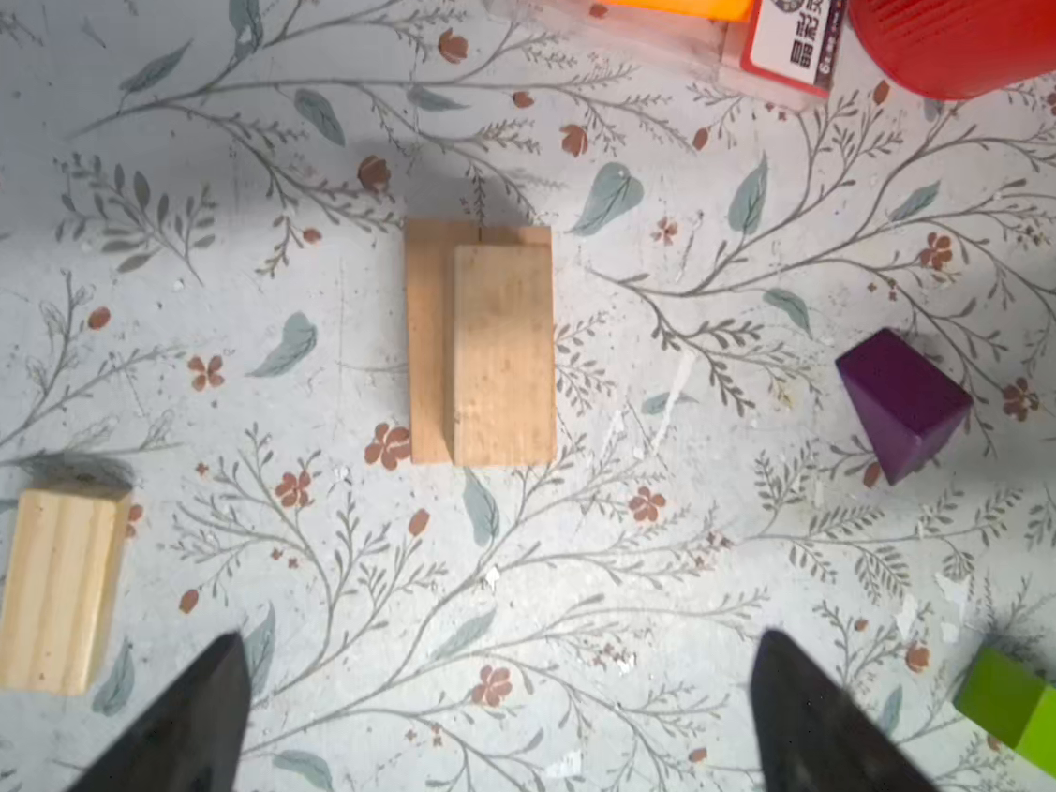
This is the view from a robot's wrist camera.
Guess the length of the tan wood block at (70, 525). Answer: about 6.2 centimeters
Is the tan wood block at (70, 525) farther from the camera than the purple block at (914, 404), or is it the other way around? Answer: the purple block
